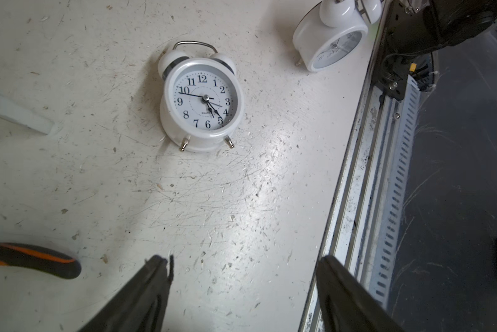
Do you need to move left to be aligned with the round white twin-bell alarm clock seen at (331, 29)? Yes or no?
No.
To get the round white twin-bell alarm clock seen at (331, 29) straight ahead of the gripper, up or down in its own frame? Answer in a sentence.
In the gripper frame, pointing straight at the round white twin-bell alarm clock seen at (331, 29) requires the gripper to move up.
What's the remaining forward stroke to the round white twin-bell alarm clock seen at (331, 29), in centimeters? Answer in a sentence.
Along the gripper's pointing direction, the round white twin-bell alarm clock seen at (331, 29) lies ahead of the fingertips by 20.7 centimeters.
